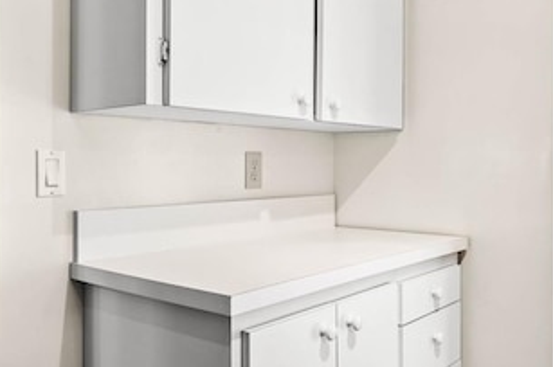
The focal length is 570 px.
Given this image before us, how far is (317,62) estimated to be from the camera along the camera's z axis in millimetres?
1675

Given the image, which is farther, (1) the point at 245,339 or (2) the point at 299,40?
(2) the point at 299,40

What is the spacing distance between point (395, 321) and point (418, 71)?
94 cm

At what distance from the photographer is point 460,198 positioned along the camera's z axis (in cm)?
193

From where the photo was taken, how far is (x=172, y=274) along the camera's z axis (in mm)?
1304

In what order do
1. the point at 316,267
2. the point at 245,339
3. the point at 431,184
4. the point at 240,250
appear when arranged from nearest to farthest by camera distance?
the point at 245,339 → the point at 316,267 → the point at 240,250 → the point at 431,184

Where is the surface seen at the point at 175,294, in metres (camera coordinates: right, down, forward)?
(-0.21, 0.23, 1.19)

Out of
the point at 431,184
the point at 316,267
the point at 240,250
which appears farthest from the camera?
the point at 431,184

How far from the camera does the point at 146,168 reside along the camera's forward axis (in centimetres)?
165

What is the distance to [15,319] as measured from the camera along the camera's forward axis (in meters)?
1.36

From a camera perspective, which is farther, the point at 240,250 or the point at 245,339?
the point at 240,250

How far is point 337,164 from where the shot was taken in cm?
230

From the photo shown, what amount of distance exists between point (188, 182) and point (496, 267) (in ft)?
3.36

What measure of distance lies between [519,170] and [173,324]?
3.90 feet

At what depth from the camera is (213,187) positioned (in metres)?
1.83

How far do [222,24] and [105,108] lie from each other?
0.34 meters

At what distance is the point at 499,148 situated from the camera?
1.83m

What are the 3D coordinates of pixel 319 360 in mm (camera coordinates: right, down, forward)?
(100, 402, 1284)

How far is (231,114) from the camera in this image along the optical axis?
1479 mm

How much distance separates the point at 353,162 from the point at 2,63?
1305 mm

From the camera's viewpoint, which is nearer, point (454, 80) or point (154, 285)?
point (154, 285)

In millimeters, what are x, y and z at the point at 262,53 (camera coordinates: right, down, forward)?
(-34, -335, 1497)

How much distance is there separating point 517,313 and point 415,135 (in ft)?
2.30
